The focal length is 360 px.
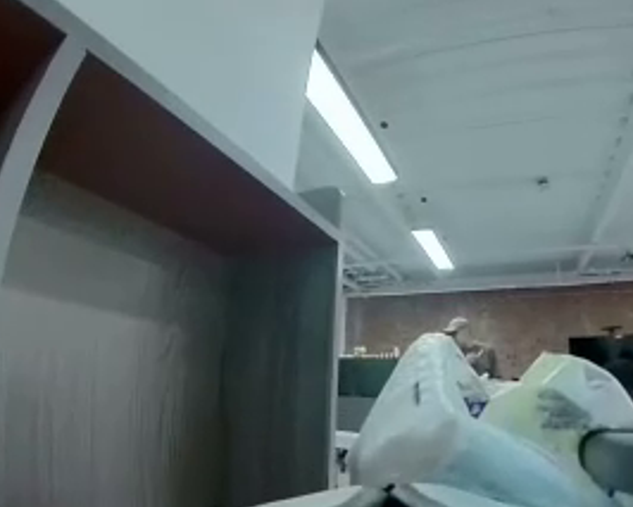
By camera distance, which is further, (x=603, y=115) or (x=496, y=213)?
(x=496, y=213)

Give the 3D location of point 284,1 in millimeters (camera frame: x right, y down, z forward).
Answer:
(-65, -410, 551)

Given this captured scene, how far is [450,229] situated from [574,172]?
5.104 feet

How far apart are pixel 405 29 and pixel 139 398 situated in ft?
6.758

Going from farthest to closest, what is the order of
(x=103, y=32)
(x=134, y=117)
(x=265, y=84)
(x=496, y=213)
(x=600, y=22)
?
1. (x=496, y=213)
2. (x=600, y=22)
3. (x=265, y=84)
4. (x=103, y=32)
5. (x=134, y=117)

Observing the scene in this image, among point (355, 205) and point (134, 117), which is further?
point (355, 205)

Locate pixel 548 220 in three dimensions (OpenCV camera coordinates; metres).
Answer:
(2.446, -0.439, 3.375)

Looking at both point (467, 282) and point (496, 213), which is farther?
point (467, 282)

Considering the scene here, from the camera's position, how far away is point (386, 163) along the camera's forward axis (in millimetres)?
2206

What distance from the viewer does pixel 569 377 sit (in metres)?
0.135

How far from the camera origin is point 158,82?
18.2cm

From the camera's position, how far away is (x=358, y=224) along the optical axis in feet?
13.068

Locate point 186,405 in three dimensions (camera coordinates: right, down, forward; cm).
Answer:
(-12.6, 13.7, 31.6)

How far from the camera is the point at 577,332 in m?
3.689

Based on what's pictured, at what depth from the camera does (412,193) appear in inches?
131.59

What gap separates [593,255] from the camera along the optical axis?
364.8 centimetres

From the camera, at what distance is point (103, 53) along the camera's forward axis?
15.4 centimetres

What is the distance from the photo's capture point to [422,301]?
4682mm

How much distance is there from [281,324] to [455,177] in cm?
301.1

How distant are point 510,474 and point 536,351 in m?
4.752

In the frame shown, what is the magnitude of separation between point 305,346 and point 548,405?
22.2 centimetres

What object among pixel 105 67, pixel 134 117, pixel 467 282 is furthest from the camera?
pixel 467 282

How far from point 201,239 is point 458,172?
296.6cm
